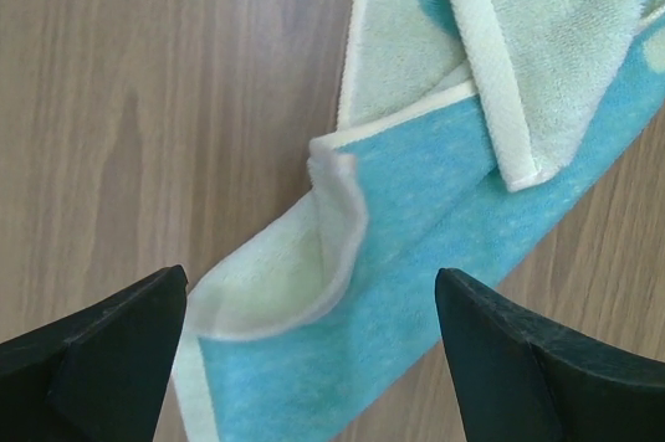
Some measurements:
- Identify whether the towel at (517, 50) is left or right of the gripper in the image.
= right
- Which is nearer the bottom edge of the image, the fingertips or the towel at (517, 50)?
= the fingertips
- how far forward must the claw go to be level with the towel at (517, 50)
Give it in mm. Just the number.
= 88
